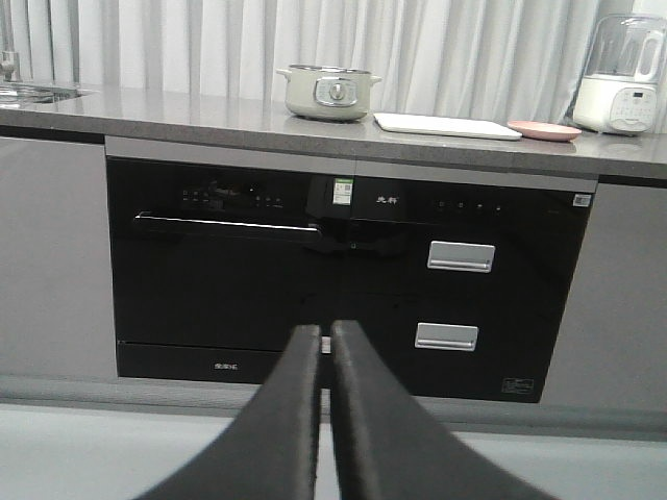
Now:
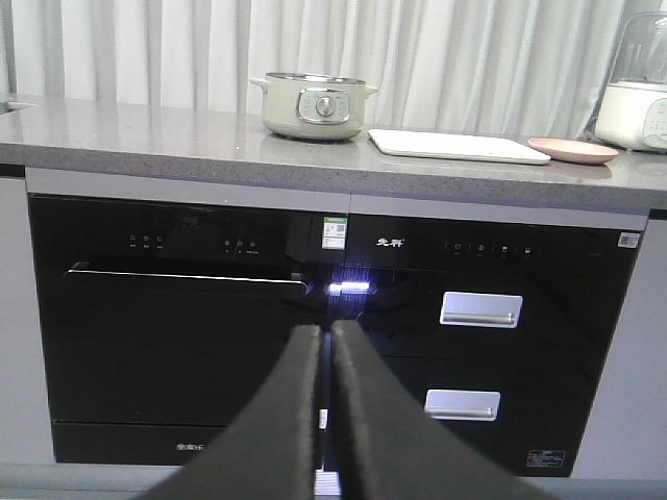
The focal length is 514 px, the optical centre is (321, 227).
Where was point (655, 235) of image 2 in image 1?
[604, 197]
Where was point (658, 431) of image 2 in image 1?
[613, 366]
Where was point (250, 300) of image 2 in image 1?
[275, 245]
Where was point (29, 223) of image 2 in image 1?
[106, 180]
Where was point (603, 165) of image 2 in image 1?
[569, 142]
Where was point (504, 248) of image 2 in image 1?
[479, 206]
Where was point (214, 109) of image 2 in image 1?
[244, 96]
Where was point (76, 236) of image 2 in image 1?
[142, 191]
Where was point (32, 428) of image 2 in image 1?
[100, 348]
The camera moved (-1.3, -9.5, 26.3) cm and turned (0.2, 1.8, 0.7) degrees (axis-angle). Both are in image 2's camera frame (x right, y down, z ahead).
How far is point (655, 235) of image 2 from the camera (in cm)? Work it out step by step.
Same point in image 1: (604, 197)
Lens distortion: small
Corrected for the turn = (604, 197) rotated by (-0.2, -1.8, -0.7) degrees = (583, 196)
Disparity in x = 583 - 655 = -72 px
Pixels from centre = 583 - 321 = 262 px
Depth = (focal length * move right - pixels from centre * move ahead) / disparity = (514 * (-1.3) - 262 * 26.3) / (-72) = (-668.2 - 6890.6) / (-72) = -7558.8 / (-72) = 105.0 cm
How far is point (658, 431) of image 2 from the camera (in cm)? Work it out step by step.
Same point in image 1: (613, 366)
Lens distortion: small
Corrected for the turn = (613, 366) rotated by (-0.2, -1.8, -0.7) degrees = (594, 362)
Disparity in y = 362 - 431 = -69 px
Pixels from centre = 362 - 227 = 135 px
Depth = (focal length * move down - pixels from centre * move ahead) / disparity = (514 * (-9.5) - 135 * 26.3) / (-69) = (-4883 - 3550.5) / (-69) = -8433.5 / (-69) = 122.2 cm
